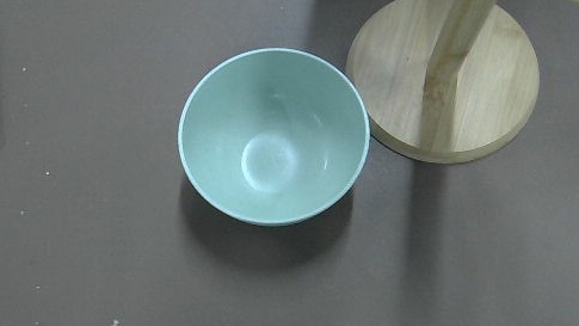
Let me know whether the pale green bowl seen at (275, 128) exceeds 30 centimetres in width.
no
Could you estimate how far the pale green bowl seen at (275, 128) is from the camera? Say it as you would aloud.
forty-three centimetres
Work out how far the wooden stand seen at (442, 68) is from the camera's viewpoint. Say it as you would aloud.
forty-one centimetres
